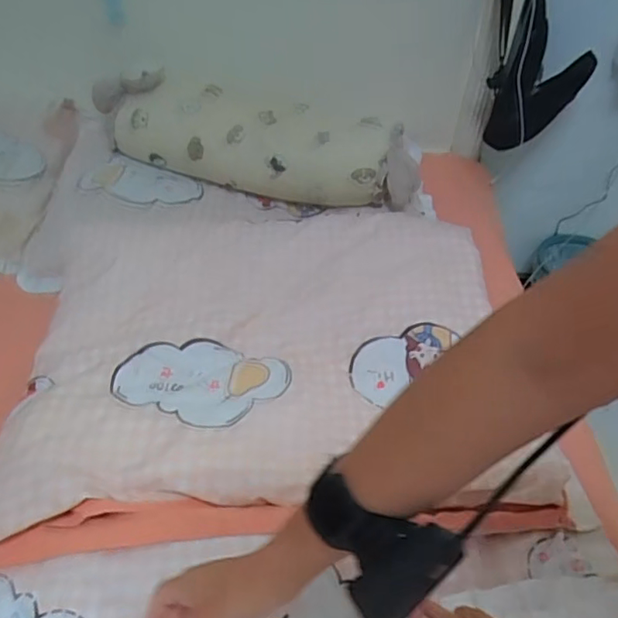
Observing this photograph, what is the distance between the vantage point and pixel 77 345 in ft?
2.453

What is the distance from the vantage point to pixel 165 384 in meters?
0.702

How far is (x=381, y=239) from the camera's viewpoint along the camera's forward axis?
88.6cm

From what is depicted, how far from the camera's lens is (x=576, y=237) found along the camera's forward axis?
148.0cm

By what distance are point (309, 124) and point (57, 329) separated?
543mm

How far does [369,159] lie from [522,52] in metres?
0.381

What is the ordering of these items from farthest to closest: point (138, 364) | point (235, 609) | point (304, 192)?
point (304, 192) > point (138, 364) > point (235, 609)

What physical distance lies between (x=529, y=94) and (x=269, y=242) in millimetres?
639

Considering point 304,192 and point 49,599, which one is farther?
point 304,192

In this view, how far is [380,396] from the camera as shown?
0.723 metres

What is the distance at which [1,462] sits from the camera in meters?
0.601

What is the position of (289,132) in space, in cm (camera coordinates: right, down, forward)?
(-3.5, -31.6, 99.0)

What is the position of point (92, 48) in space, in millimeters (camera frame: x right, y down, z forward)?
(-467, -562, 1193)

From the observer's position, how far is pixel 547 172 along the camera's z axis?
1266 mm

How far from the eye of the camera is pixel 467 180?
4.212ft

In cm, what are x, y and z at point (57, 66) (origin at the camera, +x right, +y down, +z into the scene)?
(-54.8, -52.9, 120.6)

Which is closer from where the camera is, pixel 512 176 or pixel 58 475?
pixel 58 475

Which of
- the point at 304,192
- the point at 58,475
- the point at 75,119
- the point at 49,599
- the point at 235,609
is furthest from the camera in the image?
the point at 75,119

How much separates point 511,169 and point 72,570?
1.141 metres

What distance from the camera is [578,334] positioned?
26.4 centimetres

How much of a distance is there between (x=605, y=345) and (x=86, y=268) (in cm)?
74.3

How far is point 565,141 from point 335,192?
56.3 centimetres

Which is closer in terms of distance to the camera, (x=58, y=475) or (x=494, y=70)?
(x=58, y=475)
